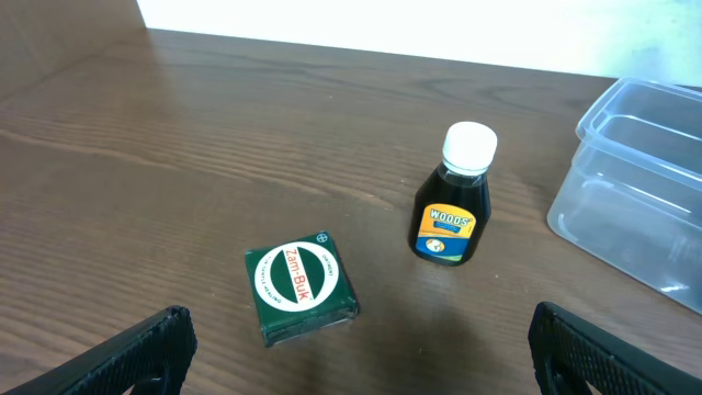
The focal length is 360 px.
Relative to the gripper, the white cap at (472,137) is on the right.
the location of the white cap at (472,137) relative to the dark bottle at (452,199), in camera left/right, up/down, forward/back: 0.006 meters right, 0.037 meters up and 0.021 meters back
